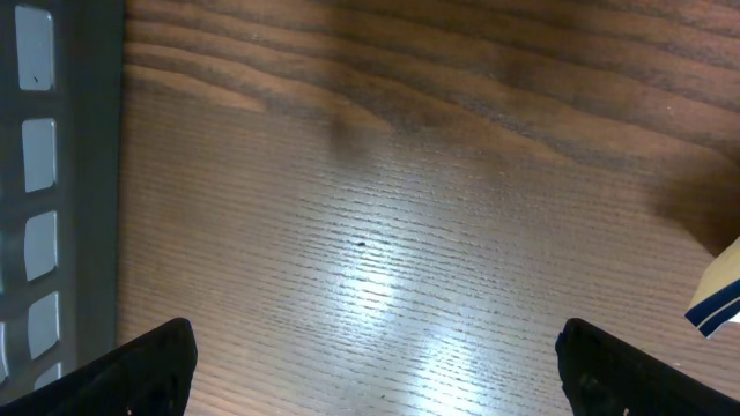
What's the range from the camera to pixel (x=371, y=282) (m)? -> 0.186 m
i need the depth for pixel (x=562, y=145)
Answer in m. -> 0.159 m
What distance separates pixel (x=546, y=274) from the camera (m)? -> 0.173 m
